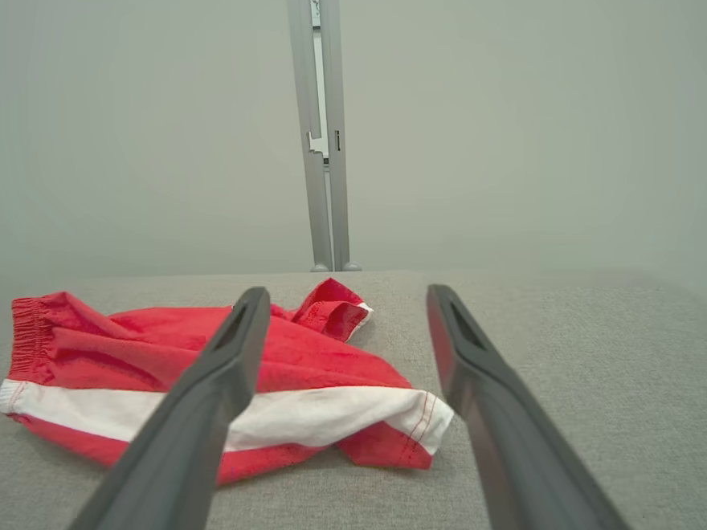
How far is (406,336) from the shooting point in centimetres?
36.4

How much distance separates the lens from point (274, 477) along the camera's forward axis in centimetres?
24.1

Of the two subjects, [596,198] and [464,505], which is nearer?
[464,505]

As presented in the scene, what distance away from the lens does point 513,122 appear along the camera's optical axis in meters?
0.690

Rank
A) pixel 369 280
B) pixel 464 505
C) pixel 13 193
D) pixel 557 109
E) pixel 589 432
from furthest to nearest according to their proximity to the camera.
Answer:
pixel 13 193 > pixel 557 109 > pixel 369 280 > pixel 589 432 > pixel 464 505

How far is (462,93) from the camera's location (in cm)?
67.7

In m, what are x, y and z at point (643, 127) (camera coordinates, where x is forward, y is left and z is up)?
(0.676, -0.487, 0.231)

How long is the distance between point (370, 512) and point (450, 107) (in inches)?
25.14

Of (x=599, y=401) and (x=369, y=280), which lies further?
(x=369, y=280)

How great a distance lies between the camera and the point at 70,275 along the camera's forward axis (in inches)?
33.05

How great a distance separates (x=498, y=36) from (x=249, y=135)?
44.5 centimetres

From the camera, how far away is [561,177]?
0.722 metres

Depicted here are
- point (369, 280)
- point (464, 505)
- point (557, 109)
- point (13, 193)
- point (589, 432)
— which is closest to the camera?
point (464, 505)

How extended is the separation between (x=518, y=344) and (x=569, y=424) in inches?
3.45

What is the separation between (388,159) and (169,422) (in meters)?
0.705

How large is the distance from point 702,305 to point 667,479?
10.89 inches

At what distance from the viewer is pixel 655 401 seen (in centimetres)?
29.4

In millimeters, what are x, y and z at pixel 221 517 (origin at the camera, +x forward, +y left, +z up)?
(220, 75, -145)

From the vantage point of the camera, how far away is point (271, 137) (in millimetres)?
711

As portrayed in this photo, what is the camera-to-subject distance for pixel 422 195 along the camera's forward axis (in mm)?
754

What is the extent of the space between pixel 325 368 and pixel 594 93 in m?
0.675

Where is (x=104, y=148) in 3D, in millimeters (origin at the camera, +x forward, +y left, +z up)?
(723, 471, 221)

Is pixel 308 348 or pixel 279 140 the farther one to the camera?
pixel 279 140
